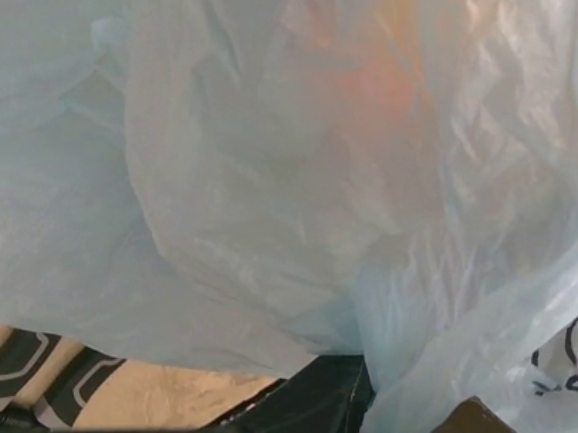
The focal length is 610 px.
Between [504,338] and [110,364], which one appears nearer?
[504,338]

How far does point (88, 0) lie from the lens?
0.23m

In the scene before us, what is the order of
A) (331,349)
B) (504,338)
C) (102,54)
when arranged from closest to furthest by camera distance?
(504,338), (331,349), (102,54)

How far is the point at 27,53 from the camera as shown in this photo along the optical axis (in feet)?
0.76

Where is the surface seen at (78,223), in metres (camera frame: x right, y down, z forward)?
(-0.074, 0.003, 0.244)

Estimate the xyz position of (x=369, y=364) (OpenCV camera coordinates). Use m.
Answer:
(0.014, 0.026, 0.106)

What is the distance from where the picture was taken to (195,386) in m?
0.35

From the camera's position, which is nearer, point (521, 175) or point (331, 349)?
point (521, 175)

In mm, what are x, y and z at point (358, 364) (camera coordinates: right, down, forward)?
(12, 25, 103)

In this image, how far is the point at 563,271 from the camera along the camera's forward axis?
0.274 feet

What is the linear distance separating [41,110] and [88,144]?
0.061 ft

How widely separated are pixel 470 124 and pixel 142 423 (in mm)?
300

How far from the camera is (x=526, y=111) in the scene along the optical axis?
0.284 ft

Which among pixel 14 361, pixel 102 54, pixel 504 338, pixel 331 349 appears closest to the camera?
pixel 504 338

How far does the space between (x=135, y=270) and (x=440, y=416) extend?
0.18 meters

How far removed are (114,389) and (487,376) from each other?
27.1 centimetres

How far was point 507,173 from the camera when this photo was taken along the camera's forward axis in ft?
0.29

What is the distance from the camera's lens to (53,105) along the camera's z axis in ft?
0.78

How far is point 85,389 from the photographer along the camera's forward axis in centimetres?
30.8

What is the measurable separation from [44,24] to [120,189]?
61mm

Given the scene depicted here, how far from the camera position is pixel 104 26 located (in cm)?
23.1

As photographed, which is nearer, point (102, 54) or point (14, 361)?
point (102, 54)

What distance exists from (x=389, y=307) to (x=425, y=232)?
0.048 feet
